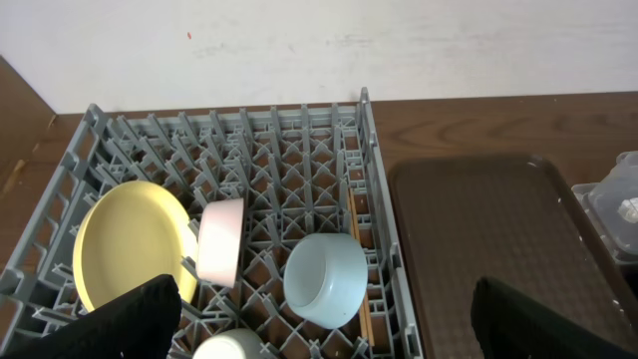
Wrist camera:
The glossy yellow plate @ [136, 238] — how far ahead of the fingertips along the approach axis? 256 mm forward.
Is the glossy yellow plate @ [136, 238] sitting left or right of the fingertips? Going by the photo, left.
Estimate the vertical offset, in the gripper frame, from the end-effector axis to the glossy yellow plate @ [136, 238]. Go 170 mm down.
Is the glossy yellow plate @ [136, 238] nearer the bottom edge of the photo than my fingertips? No.
